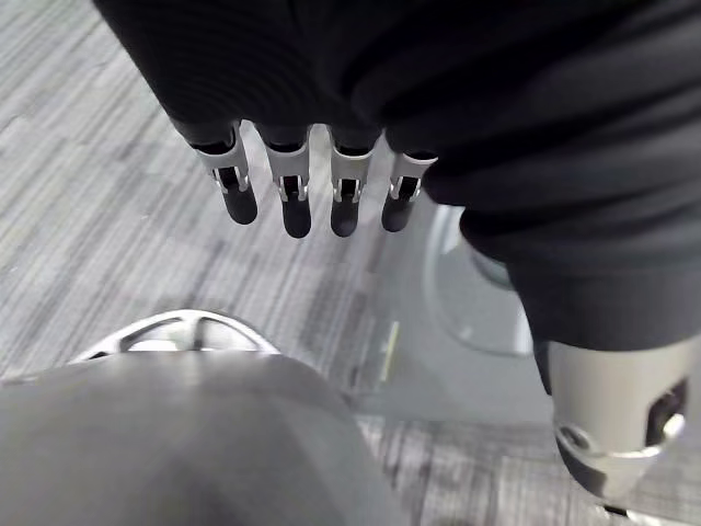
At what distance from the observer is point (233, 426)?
0.431 ft

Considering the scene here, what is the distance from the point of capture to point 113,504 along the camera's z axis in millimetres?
90

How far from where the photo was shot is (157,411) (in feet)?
0.415

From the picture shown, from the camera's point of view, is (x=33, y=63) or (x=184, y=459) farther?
(x=33, y=63)

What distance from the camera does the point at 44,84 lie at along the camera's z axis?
619 millimetres

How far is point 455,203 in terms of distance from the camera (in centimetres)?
6.5

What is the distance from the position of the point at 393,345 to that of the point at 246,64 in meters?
0.546

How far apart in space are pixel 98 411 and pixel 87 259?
0.559 metres

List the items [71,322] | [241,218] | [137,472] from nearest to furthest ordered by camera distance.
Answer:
[137,472] → [241,218] → [71,322]

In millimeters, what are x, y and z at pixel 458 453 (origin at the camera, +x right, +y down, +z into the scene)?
(177, 319, 588)

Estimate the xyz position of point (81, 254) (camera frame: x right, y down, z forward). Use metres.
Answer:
(-0.455, -0.030, 0.545)

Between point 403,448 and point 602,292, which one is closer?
point 602,292

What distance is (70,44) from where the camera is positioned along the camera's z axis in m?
0.662

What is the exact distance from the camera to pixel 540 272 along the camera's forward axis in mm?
62

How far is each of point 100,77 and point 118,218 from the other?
0.317 m

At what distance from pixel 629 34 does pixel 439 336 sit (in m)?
0.417

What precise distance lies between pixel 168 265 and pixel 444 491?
0.611m

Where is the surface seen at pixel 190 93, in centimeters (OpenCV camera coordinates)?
(-3.8, -4.1, 7.5)

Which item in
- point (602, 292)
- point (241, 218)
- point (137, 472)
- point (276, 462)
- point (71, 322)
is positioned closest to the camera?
point (602, 292)

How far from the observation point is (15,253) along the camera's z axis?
0.522 meters

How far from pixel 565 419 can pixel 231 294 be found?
1.912ft

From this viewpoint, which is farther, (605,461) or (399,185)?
(399,185)

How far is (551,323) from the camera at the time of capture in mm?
67
